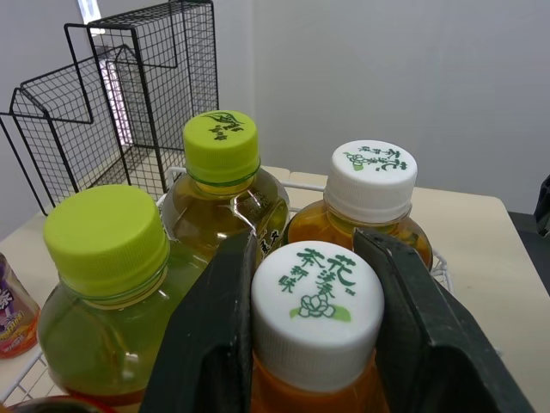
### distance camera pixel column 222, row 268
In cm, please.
7.7

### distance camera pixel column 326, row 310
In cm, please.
7.1

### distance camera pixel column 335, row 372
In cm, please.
7.0

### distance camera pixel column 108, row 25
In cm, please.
36.2

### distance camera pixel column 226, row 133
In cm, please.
13.9

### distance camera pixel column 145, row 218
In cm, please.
9.3

